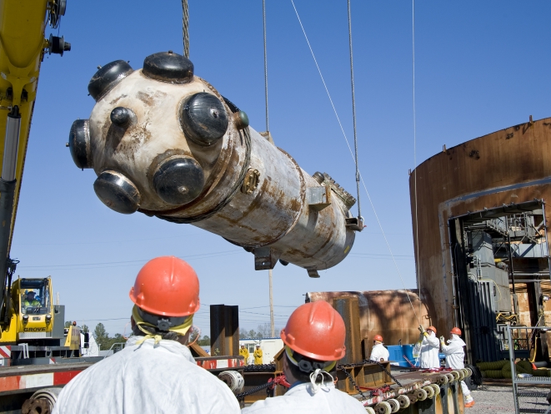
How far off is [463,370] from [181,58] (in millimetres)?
8703

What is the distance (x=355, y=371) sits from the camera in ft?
24.3

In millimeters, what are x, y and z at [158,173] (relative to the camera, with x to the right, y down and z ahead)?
(-802, -232, 4057)

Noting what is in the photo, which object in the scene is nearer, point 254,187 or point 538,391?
point 254,187

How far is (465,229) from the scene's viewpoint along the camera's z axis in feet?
63.4

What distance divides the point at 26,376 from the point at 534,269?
23179 mm

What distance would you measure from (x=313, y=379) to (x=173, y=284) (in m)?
0.69

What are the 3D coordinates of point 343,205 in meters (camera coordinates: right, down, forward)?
(0.84, -0.02, 7.31)

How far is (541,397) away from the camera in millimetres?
13571

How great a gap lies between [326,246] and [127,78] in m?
3.13

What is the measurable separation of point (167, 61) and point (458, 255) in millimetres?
15256

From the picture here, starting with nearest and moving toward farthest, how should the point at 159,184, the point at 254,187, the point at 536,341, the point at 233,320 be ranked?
the point at 159,184, the point at 254,187, the point at 233,320, the point at 536,341

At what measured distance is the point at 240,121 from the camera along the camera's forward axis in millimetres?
4813

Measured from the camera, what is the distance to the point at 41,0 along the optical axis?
276 inches

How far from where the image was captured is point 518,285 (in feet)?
97.6

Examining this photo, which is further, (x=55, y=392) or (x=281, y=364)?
(x=281, y=364)

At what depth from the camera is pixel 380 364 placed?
7.71 meters

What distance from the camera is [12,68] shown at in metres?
7.85

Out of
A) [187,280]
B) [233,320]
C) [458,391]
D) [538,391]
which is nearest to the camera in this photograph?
[187,280]

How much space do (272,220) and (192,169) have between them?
1554 mm

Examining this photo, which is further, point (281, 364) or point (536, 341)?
point (536, 341)

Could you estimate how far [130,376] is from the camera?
6.77 ft

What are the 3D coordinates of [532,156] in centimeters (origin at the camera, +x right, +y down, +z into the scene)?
(684, -135, 1587)
